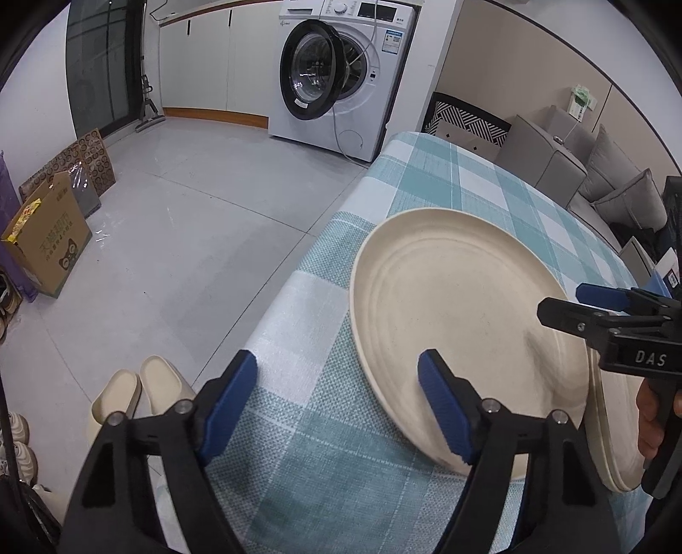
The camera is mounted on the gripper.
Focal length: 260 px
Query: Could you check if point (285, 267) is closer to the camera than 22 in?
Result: no
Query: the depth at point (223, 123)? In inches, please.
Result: 54.4 in
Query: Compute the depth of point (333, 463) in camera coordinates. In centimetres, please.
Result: 10.0 cm
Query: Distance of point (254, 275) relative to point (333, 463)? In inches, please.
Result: 26.8 in
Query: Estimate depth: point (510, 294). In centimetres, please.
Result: 17.9 cm
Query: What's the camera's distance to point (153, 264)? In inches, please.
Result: 26.9 in
